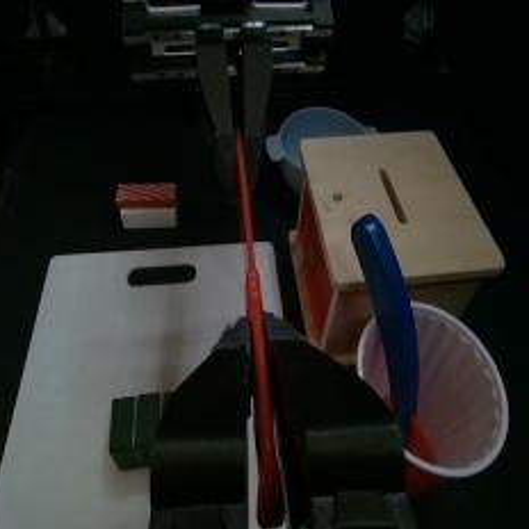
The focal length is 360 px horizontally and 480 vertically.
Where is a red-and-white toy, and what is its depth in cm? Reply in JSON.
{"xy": [149, 208], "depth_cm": 44.7}
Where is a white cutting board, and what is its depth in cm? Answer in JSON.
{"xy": [108, 345], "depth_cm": 37.6}
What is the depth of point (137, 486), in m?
0.309
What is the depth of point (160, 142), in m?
0.550
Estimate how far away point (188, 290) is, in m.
0.413
